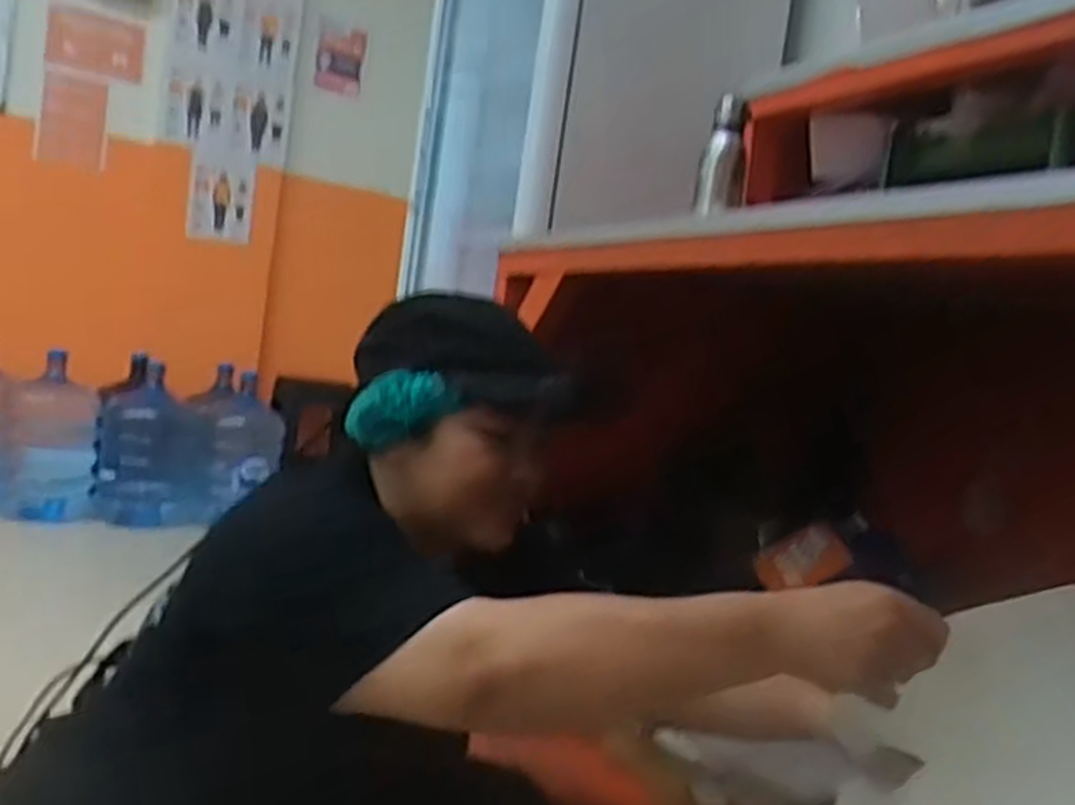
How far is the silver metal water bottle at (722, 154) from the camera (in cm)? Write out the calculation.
Endpoints: (726, 93), (717, 212)
Physical span ≈ 17.7 cm
Span in the image = √((726 - 717)² + (212 - 93)²) = 119 px
Focal length ≈ 920 px
Distance from the camera = focal length · physical span / span in the image = 920 · 17.7 / 119 = 136.8 cm
